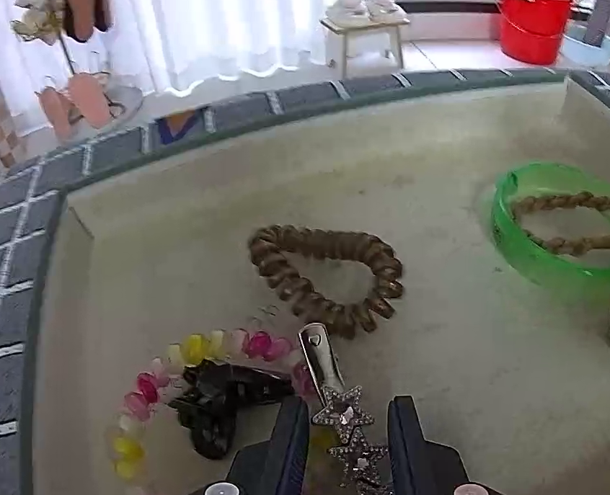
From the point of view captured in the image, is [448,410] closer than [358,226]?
Yes

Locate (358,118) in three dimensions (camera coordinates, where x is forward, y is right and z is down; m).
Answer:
(0.209, 0.025, -0.063)

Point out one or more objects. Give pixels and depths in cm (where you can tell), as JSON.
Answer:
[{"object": "silver star hair clip", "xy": [350, 438], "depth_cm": 11.8}, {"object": "beige tray", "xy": [172, 265], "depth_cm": 18.7}, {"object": "pink-yellow bead bracelet", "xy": [195, 349]}, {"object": "brown coil hair tie", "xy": [327, 279]}]

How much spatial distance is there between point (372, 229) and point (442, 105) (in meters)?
0.08

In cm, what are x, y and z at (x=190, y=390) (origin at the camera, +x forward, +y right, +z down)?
(12.9, -3.6, 4.3)

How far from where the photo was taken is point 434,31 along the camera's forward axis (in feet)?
5.56

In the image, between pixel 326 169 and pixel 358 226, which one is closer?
pixel 358 226

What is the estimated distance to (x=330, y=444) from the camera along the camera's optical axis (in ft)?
0.39

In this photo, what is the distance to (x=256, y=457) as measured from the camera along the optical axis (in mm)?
88

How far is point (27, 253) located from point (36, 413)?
0.13 m

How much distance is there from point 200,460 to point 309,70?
1.67 metres

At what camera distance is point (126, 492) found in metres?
0.12

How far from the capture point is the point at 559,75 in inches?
8.66

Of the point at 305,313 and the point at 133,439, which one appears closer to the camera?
the point at 133,439

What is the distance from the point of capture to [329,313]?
14.5cm

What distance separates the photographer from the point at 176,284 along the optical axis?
179 millimetres

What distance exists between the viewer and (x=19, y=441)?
106mm

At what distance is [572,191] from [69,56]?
5.705 ft
